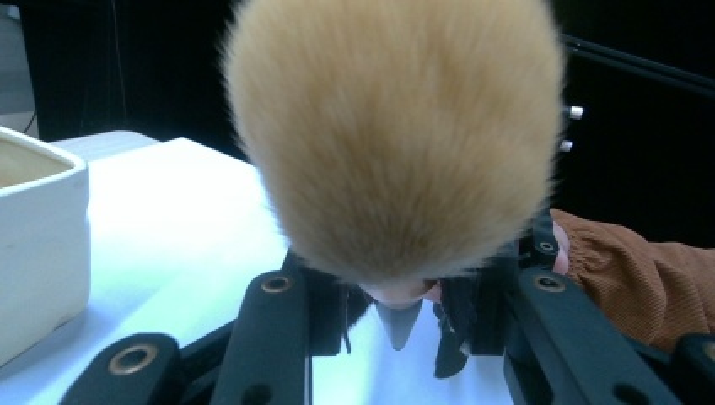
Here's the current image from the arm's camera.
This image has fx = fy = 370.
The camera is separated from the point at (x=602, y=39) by 69.2cm.
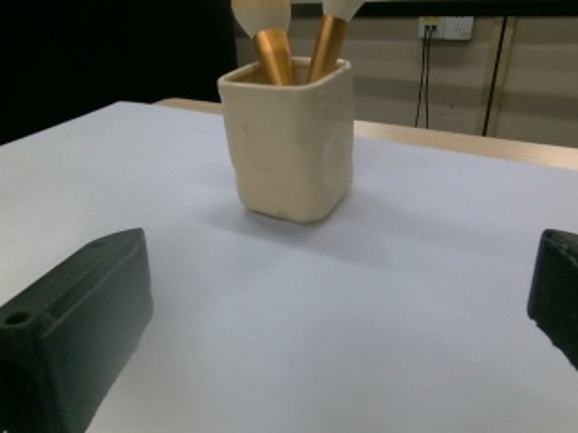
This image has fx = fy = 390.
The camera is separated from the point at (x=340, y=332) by 21.9cm.
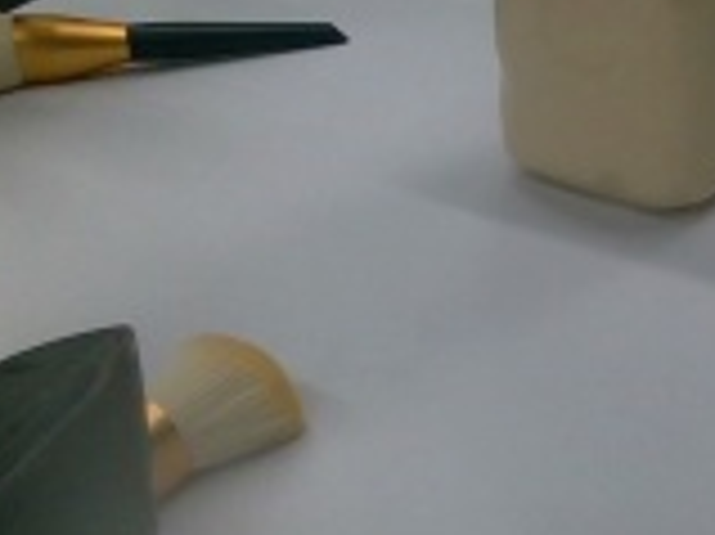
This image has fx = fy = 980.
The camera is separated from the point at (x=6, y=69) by 45.3cm.
